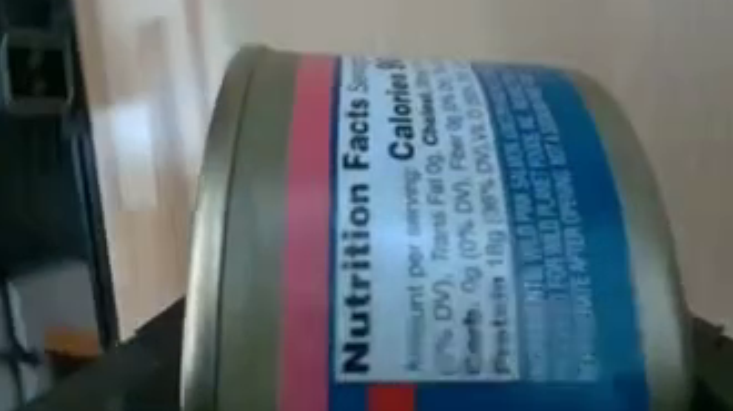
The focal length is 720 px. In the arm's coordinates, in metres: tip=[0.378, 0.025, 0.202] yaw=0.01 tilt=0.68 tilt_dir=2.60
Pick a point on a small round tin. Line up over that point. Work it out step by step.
Small round tin: at (429, 303)
Going straight down, the gripper lands at: (664, 191)
Gap right in the image ≈ 0.023 m, after correcting for the viewing angle (in raw pixels, the point is left of the landing spot)
Gap up in the image ≈ 0.007 m, after correcting for the viewing angle (in raw pixels, the point is below the landing spot)
Image right, in the arm's axes = (cos(yaw), sin(yaw)) = (cos(0.01), sin(0.01)) = (1.000, 0.010)
Image up, in the arm's axes = (-sin(yaw), cos(yaw)) = (-0.010, 1.000)
Move = gap right × image right + gap up × image up = 0.023 × (1.000, 0.010) + 0.007 × (-0.010, 1.000) = (0.023, 0.007) m
Goal = tip + move = (0.378, 0.025) + (0.023, 0.007) = (0.401, 0.032) m
Distance to move = √(0.023² + 0.007²) = 0.024 m
Lined up already (within 0.02 m)? 0.024 ≥ 0.02, so no
